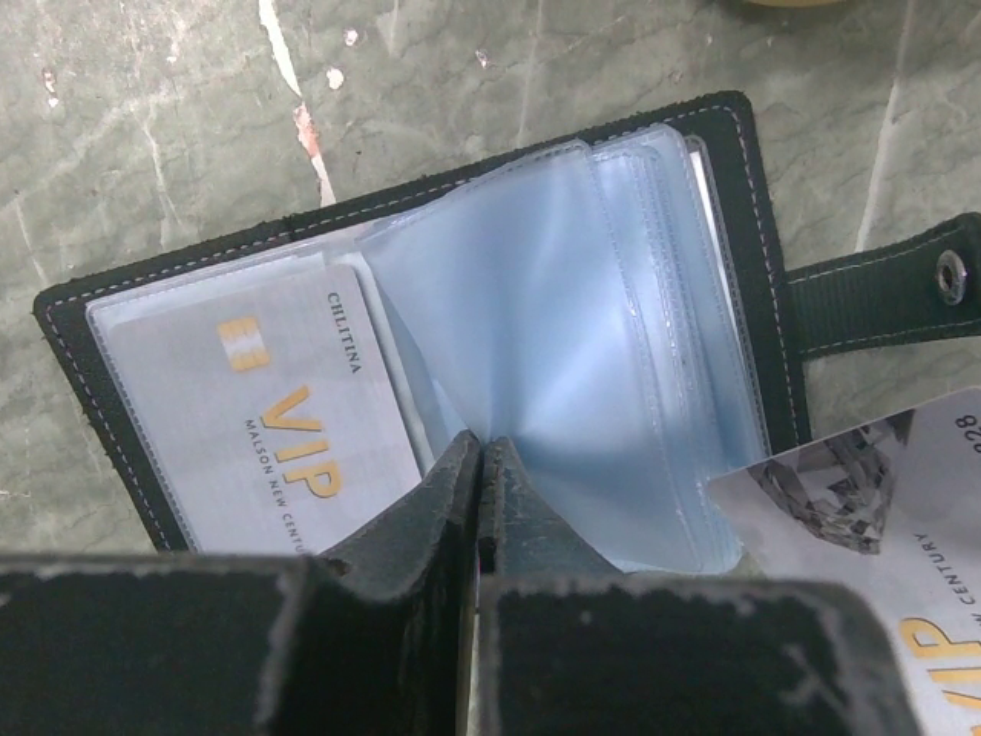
Prompt: Check: the credit card near [246, 367] lies to the left of the end effector?
Response: yes

